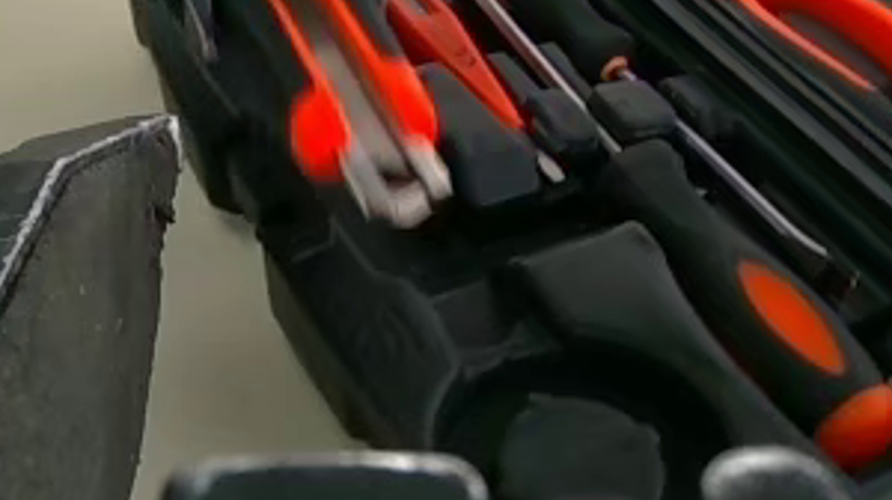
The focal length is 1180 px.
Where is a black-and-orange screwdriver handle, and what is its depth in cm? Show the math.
Pixel: (768, 319)
Opposite edges: (609, 160), (888, 444)
Size in the image = sqrt((888 - 609)^2 + (444 - 160)^2) = 398 px
Physical size ≈ 9.0 cm
Distance = focal length * physical size / size in the image = 1180 * 9.0 / 398 = 26.7 cm
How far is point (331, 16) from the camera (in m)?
0.254
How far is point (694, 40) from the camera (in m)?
0.323
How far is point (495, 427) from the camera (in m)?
0.224
